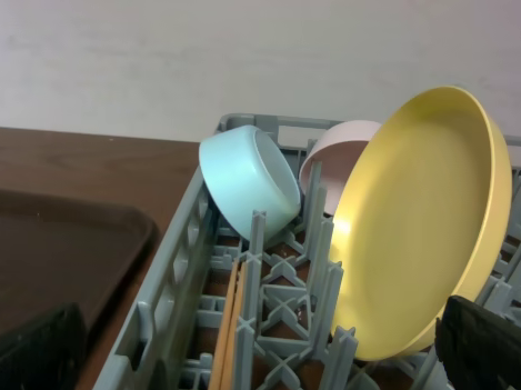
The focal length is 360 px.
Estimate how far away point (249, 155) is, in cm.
30.7
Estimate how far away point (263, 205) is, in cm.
30.5
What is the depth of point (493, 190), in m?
0.157
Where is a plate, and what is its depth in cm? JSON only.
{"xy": [426, 222], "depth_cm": 23.6}
